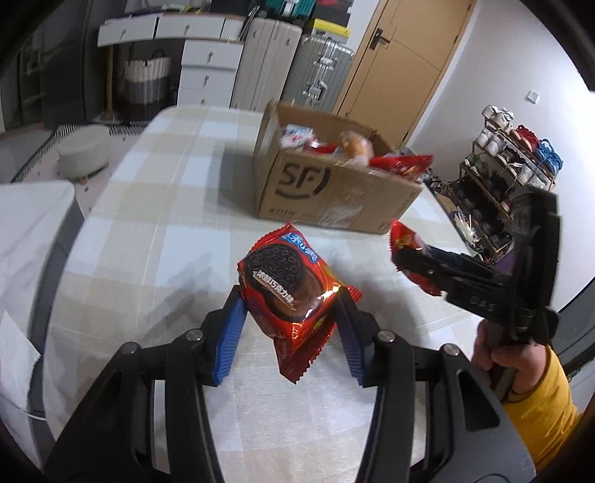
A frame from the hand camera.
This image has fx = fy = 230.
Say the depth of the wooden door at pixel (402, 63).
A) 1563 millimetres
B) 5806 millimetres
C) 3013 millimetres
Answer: A
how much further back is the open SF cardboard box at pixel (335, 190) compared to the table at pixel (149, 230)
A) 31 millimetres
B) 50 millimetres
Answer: B
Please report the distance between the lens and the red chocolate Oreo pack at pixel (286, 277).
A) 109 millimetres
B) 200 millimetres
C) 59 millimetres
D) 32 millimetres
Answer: A
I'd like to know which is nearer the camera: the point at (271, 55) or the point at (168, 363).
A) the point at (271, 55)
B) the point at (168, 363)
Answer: B
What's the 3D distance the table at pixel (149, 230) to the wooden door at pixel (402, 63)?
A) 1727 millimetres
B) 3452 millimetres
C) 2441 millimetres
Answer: C
